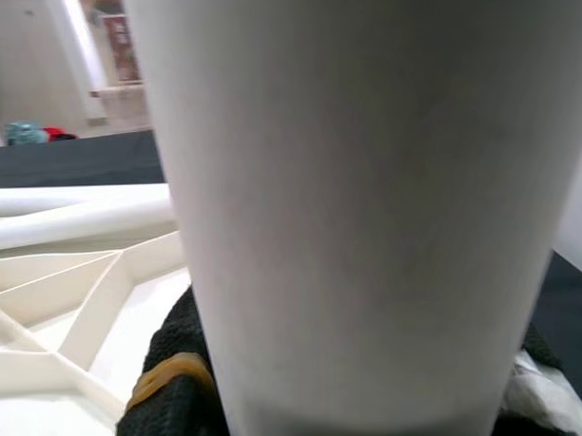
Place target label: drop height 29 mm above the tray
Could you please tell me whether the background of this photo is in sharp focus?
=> No, the background looks blurry.
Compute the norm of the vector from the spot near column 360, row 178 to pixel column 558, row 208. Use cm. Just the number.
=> 3.1
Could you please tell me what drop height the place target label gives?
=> 29 mm
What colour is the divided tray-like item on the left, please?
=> Off-white or cream
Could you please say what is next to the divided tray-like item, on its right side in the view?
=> A large, pale, smooth cylindrical object is to the right of it.
